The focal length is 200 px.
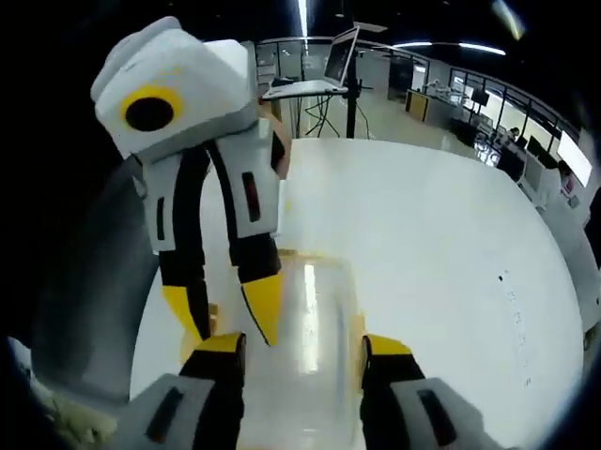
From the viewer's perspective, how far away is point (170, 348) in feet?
0.605

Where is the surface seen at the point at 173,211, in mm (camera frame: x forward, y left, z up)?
(103, 78, 18)

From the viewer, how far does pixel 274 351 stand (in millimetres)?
190

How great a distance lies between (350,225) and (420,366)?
0.742ft

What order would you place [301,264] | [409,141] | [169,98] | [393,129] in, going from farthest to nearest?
1. [393,129]
2. [409,141]
3. [301,264]
4. [169,98]

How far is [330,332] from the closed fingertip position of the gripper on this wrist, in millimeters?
89

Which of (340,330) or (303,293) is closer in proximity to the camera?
(340,330)

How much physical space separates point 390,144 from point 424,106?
4398 millimetres

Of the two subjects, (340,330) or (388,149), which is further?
(388,149)

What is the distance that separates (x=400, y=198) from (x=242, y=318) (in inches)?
13.42

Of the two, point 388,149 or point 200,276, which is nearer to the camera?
point 200,276

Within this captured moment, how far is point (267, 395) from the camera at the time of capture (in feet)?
0.516

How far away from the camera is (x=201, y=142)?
0.095 metres

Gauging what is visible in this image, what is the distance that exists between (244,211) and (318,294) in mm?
162

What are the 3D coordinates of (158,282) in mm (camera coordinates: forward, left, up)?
(247, 223, -65)

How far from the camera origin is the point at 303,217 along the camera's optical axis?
31.8cm

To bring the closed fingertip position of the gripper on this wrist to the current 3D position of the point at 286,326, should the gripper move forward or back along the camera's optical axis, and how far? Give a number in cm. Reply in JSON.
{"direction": "forward", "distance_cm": 8.1}

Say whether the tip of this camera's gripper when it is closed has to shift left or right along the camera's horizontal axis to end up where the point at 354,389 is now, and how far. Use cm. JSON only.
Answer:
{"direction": "right", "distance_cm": 4.4}

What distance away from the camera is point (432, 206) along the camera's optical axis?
331mm

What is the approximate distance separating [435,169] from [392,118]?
3969 mm

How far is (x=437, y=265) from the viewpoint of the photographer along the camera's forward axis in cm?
24.5

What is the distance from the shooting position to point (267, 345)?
0.638 ft

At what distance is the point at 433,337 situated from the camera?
0.592 feet

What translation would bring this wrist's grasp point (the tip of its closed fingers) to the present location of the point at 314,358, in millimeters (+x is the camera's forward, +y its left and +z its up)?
(56, -3, -69)

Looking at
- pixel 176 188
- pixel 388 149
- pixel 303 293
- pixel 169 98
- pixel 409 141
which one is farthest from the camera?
pixel 409 141

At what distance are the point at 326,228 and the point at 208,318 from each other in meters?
0.219

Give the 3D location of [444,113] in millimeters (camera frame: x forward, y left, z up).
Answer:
(2922, -3287, 2924)
